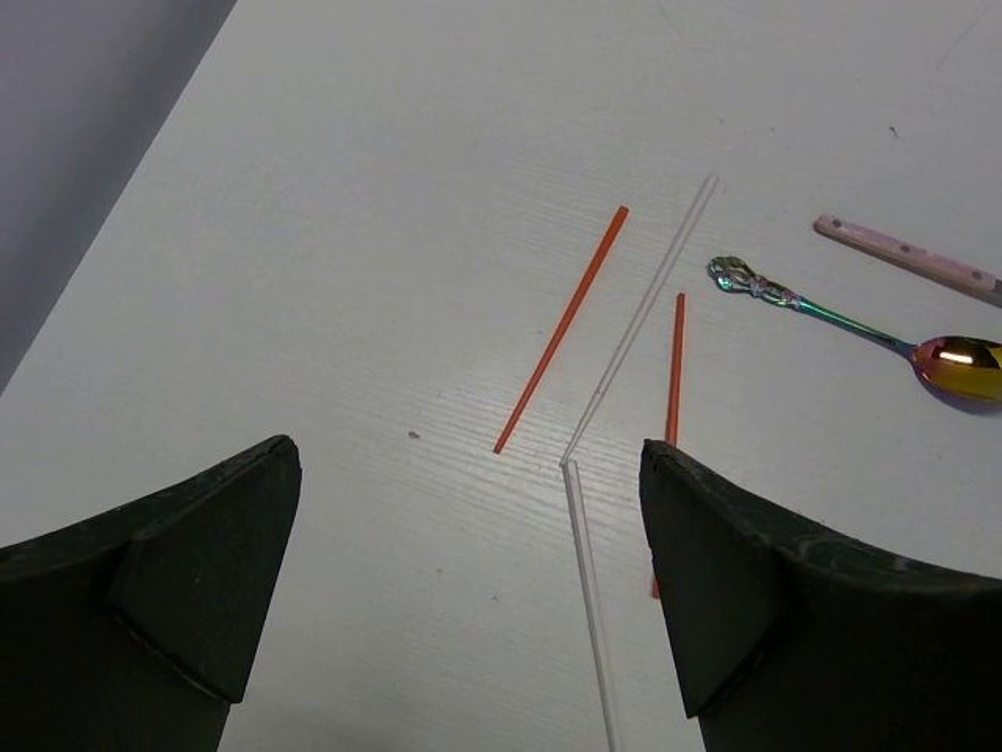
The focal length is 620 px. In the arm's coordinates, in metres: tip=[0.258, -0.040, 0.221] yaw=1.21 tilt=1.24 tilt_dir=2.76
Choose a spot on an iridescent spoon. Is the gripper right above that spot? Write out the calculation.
Iridescent spoon: at (962, 367)
Going straight down, the gripper lands at: (462, 542)
Offset right in the image ≈ 0.293 m
Offset up in the image ≈ 0.098 m
Image right, in the arm's axes = (cos(yaw), sin(yaw)) = (cos(1.21), sin(1.21)) = (0.353, 0.936)
Image up, in the arm's axes = (-sin(yaw), cos(yaw)) = (-0.936, 0.353)
Move = offset right · image right + offset up · image up = 0.293 · (0.353, 0.936) + 0.098 · (-0.936, 0.353) = (0.012, 0.309) m
Goal = tip + move = (0.258, -0.040) + (0.012, 0.309) = (0.270, 0.269) m
Distance to move = √(0.012² + 0.309²) = 0.309 m
Lined up (within 0.02 m)? 0.309 ≥ 0.02, so no
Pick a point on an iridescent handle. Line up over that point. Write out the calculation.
Iridescent handle: at (731, 274)
Going straight down, the gripper lands at: (462, 542)
Offset right in the image ≈ 0.173 m
Offset up in the image ≈ 0.170 m
Image right, in the arm's axes = (cos(yaw), sin(yaw)) = (cos(1.21), sin(1.21)) = (0.353, 0.936)
Image up, in the arm's axes = (-sin(yaw), cos(yaw)) = (-0.936, 0.353)
Move = offset right · image right + offset up · image up = 0.173 · (0.353, 0.936) + 0.170 · (-0.936, 0.353) = (-0.098, 0.222) m
Goal = tip + move = (0.258, -0.040) + (-0.098, 0.222) = (0.160, 0.182) m
Distance to move = √((-0.098)² + 0.222²) = 0.243 m
Already lined up (within 0.02 m)? 0.243 ≥ 0.02, so no
